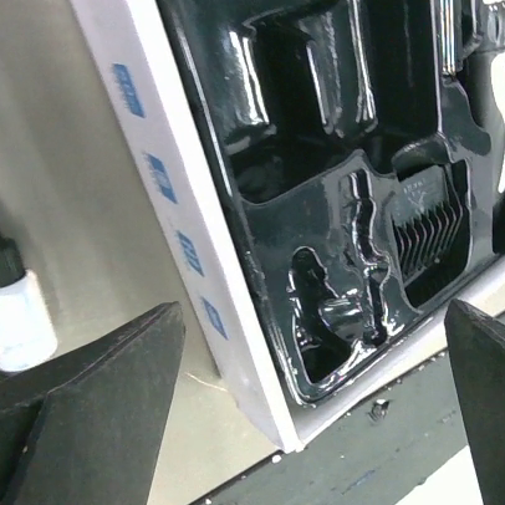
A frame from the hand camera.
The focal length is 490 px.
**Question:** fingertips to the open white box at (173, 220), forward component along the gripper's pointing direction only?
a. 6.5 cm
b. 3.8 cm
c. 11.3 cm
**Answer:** b. 3.8 cm

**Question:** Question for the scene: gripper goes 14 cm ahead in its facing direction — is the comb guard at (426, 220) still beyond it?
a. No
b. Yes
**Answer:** a. No

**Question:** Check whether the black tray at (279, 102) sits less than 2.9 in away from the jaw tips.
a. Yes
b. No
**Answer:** b. No

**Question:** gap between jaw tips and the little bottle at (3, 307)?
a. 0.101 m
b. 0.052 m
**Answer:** a. 0.101 m

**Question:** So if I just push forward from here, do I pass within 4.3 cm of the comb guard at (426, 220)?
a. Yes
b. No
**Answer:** b. No

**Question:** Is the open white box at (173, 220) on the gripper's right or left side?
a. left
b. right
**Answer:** a. left

